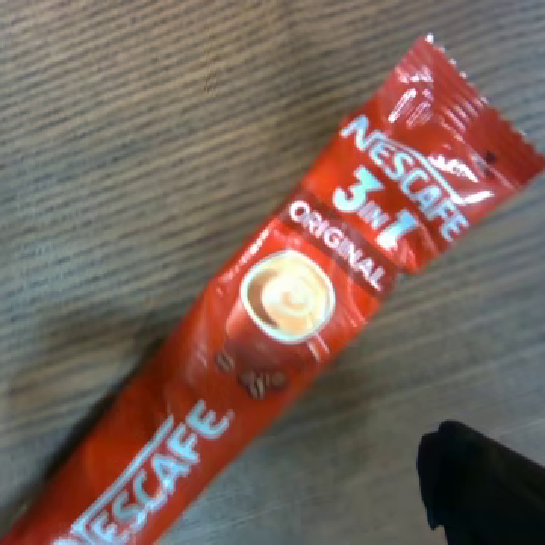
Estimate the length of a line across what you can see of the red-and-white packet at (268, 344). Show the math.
Real size ≈ 2.8 cm
Endpoints: (209, 283), (307, 385)
Size in pixels = √((307 − 209)² + (385 − 283)²) = 141 px
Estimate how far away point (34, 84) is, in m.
0.101
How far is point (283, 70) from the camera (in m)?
0.100
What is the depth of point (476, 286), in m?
0.105
